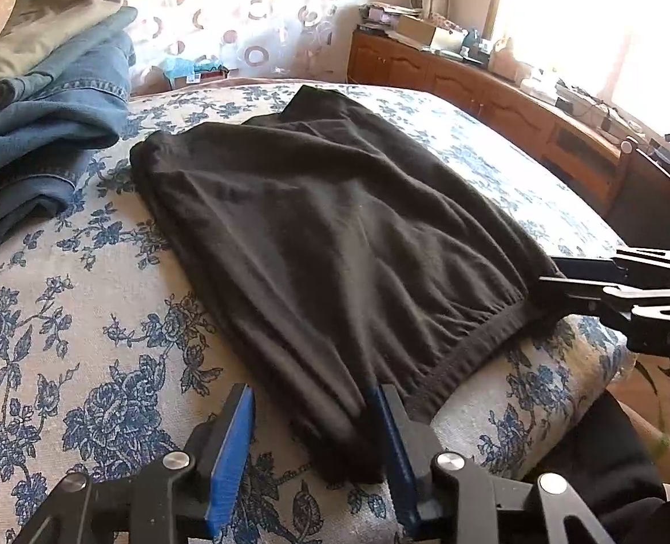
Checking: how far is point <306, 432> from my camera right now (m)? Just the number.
0.117
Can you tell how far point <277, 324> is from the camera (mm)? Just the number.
141
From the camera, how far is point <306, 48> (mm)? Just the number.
1909
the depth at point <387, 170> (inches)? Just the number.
8.9
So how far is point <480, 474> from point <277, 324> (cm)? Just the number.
9.7
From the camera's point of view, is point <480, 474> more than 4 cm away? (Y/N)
Y
